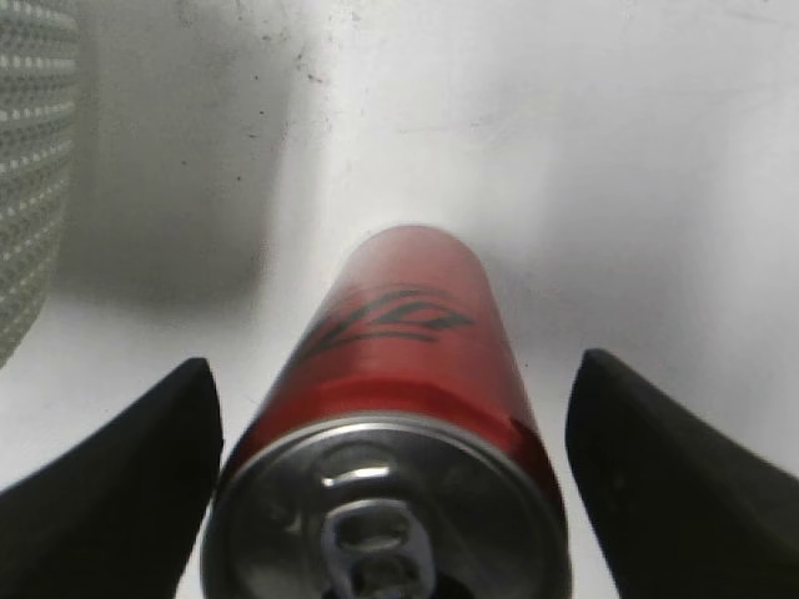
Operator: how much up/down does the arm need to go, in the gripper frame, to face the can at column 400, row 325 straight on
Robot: 0.7 inches up
